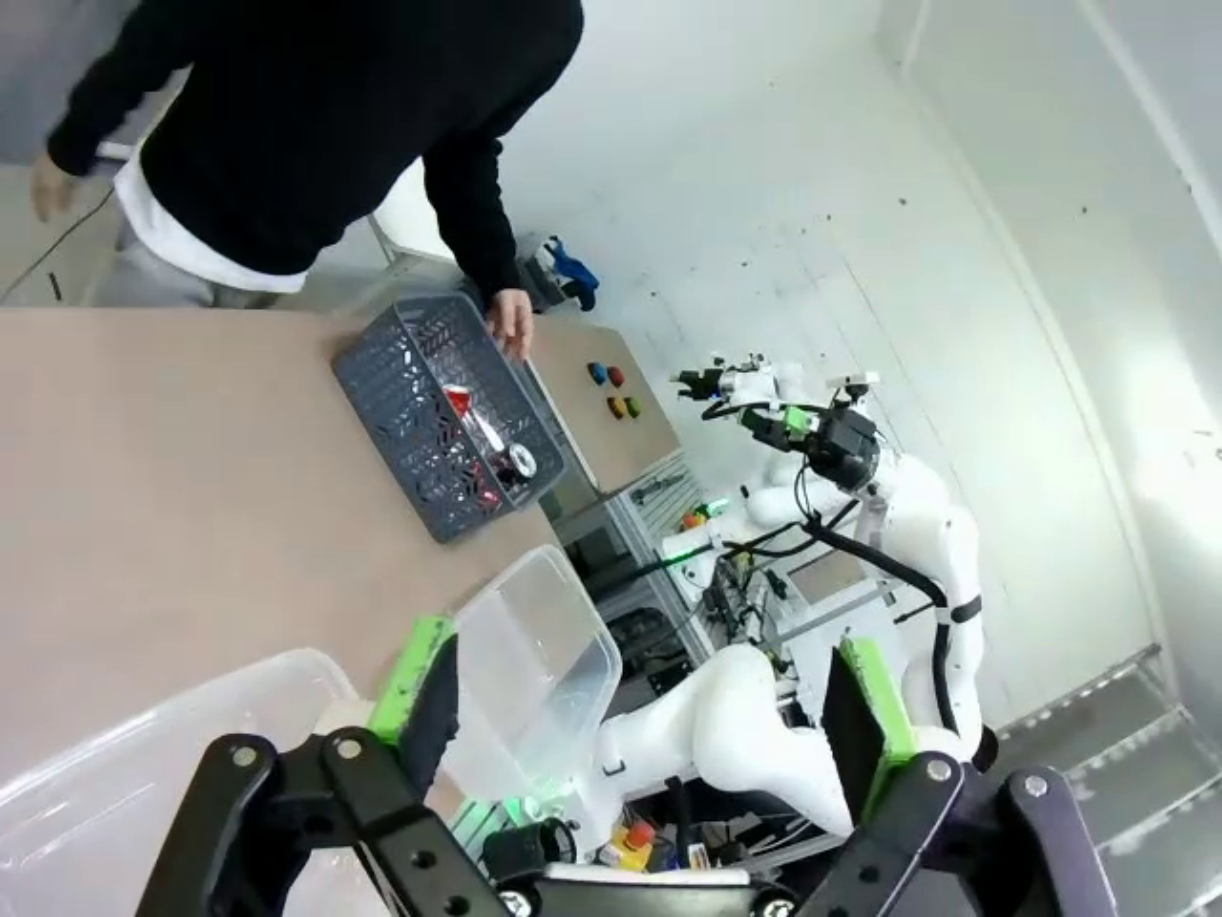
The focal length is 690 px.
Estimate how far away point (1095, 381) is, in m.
2.622
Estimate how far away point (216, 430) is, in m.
0.611
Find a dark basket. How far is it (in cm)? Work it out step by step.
Position in the image: (443, 457)
Edges: (387, 310), (505, 511)
Apparent span = √((505 - 387)² + (511 - 310)²) = 233 px
Real span ≈ 27.5 cm
Depth = focal length × real span / apparent span = 690 × 27.5 / 233 = 81.4 cm
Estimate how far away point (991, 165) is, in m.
2.550
